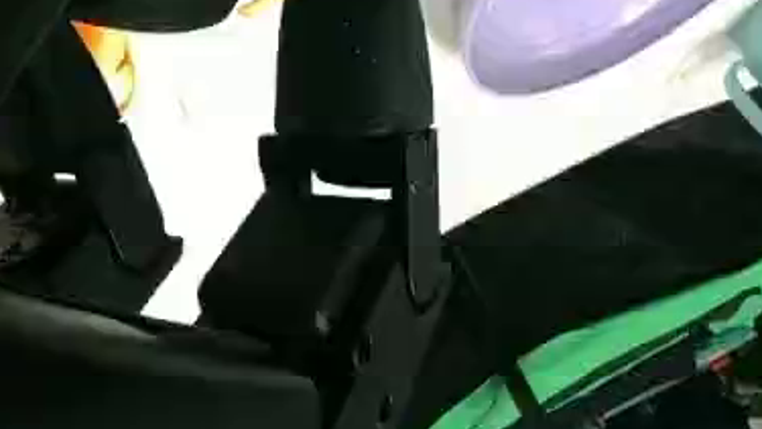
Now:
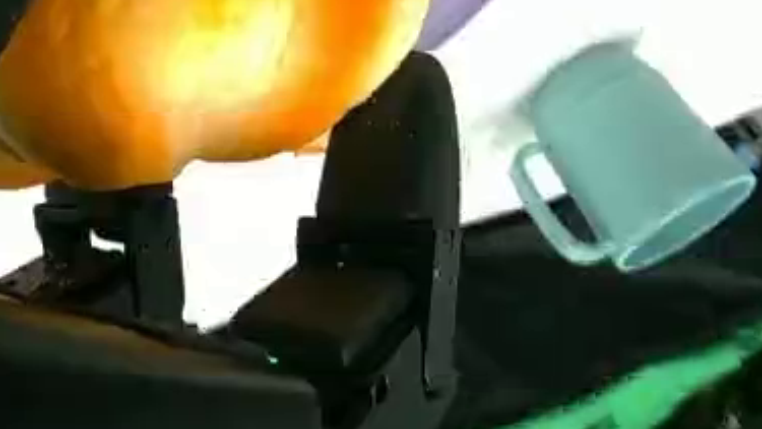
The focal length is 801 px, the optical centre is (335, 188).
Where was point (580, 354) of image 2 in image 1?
[735, 229]
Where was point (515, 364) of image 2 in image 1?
[679, 239]
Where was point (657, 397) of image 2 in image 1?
out of view
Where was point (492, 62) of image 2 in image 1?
[717, 1]
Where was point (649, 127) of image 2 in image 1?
out of view
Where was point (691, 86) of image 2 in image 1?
out of view
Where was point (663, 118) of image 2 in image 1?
out of view
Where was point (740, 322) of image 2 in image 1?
out of view
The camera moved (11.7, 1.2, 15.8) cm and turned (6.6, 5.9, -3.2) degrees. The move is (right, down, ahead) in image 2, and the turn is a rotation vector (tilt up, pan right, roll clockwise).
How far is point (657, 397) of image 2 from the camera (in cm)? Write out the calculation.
Match in image 1: out of view, so can't triangulate
Depth ≈ 94.2 cm
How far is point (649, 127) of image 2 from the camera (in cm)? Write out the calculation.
Match in image 1: out of view, so can't triangulate
Depth ≈ 37.4 cm
